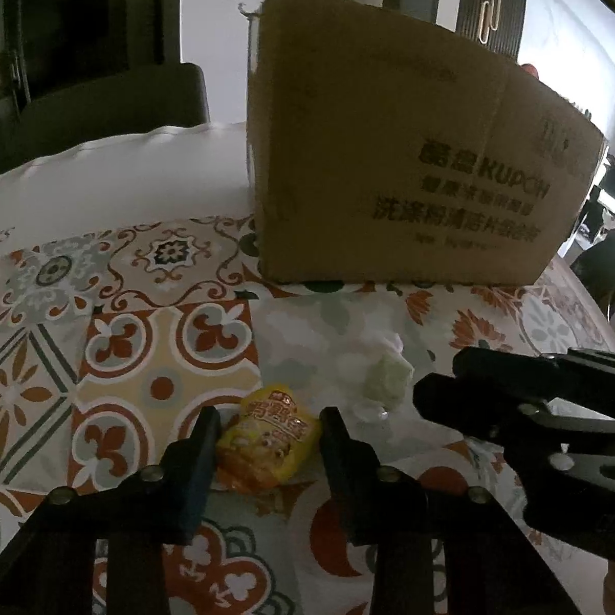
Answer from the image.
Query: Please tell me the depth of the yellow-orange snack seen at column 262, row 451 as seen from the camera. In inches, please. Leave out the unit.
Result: 4
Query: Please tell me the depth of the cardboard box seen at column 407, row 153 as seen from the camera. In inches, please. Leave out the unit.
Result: 4
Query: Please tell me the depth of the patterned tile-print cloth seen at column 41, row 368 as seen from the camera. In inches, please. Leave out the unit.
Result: 5
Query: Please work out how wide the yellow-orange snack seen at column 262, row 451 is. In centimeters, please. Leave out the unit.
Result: 3
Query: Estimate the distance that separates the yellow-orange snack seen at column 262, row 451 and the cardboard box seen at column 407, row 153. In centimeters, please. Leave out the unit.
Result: 14
